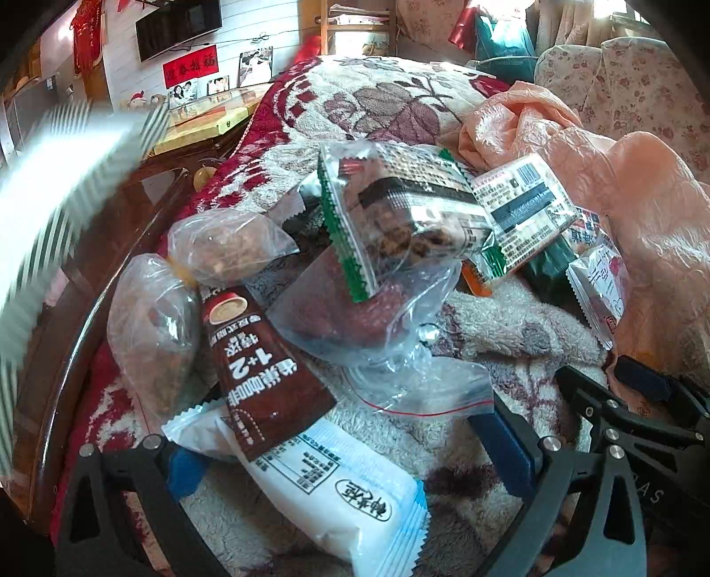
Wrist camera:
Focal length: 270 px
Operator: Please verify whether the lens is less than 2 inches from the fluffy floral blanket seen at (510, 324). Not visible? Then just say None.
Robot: no
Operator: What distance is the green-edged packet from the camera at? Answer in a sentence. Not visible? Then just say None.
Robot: The distance between the camera and the green-edged packet comes out to 3.0 inches.
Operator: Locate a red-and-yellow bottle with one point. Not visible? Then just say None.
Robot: None
